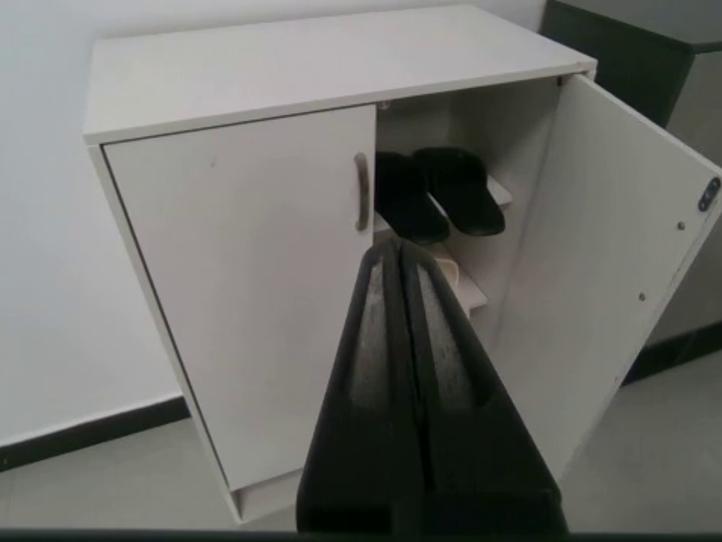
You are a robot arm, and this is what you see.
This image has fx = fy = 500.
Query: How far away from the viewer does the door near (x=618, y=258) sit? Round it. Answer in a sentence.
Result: From where the picture was taken, the door near (x=618, y=258) is about 62 cm away.
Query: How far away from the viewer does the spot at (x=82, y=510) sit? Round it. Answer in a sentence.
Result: From where the picture was taken, the spot at (x=82, y=510) is about 108 cm away.
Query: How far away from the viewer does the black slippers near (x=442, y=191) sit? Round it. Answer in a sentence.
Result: From where the picture was taken, the black slippers near (x=442, y=191) is about 82 cm away.
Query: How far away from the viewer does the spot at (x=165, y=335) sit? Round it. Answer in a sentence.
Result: From where the picture was taken, the spot at (x=165, y=335) is about 62 cm away.
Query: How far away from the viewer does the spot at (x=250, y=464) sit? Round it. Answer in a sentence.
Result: From where the picture was taken, the spot at (x=250, y=464) is about 90 cm away.
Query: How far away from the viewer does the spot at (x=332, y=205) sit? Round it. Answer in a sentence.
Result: From where the picture was taken, the spot at (x=332, y=205) is about 60 cm away.
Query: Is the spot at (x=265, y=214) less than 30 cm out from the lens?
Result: no
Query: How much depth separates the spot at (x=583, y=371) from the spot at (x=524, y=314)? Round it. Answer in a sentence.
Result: Relative to the spot at (x=583, y=371), the spot at (x=524, y=314) is further back by 13 cm.
